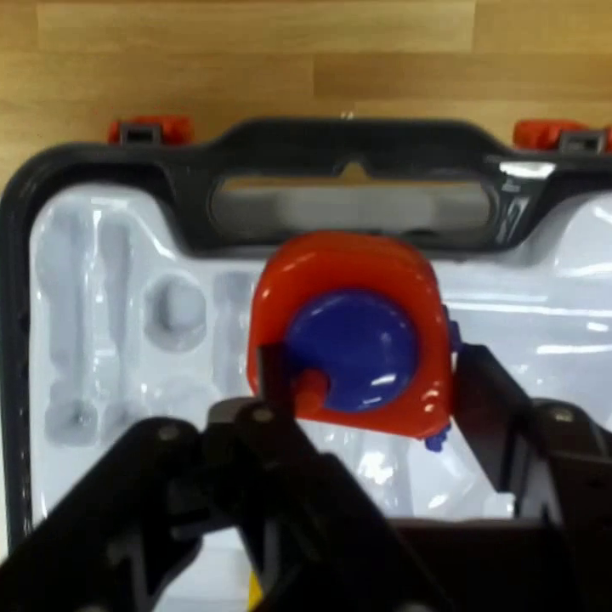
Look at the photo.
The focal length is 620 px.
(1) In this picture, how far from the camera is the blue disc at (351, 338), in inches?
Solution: 6.2 inches
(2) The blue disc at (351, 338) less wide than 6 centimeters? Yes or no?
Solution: yes
